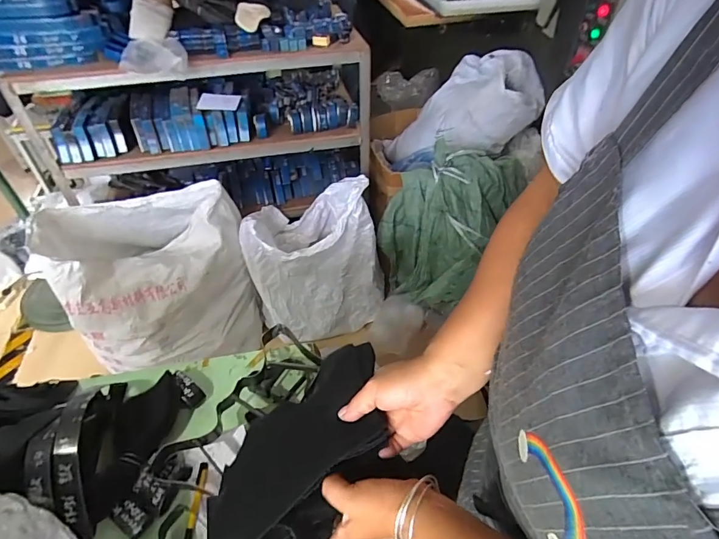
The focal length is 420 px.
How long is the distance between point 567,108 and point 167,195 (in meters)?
1.427

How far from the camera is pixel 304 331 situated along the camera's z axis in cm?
166.5

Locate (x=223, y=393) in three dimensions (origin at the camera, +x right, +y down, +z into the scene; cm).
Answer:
(-24.8, 22.6, 75.6)

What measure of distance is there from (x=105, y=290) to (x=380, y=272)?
0.960 meters

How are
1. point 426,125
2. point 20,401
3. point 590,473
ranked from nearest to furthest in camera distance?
point 590,473, point 20,401, point 426,125

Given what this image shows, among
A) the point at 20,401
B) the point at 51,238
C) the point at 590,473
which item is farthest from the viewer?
the point at 51,238

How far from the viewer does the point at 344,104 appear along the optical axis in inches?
60.67

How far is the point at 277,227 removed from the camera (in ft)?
5.419

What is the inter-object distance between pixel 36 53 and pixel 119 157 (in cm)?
33.8

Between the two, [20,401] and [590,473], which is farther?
[20,401]

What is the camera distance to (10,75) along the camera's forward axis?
1.118m

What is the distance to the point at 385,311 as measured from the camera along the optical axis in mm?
1718

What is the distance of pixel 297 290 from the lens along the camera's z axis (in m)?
1.637

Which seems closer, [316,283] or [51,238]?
[51,238]

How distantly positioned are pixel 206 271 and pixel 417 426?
1139 millimetres

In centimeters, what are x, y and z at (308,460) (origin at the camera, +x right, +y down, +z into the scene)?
(-5.6, 21.3, 46.5)

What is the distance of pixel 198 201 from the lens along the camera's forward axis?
59.28 inches

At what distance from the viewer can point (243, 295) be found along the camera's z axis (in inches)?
63.91

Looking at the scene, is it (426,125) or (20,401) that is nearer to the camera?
(20,401)

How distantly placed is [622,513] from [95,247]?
165.3 centimetres

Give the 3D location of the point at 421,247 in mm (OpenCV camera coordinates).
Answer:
(238, -83, 1594)

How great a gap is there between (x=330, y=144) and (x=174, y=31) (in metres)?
0.590

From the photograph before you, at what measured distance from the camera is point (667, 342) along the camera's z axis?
155mm
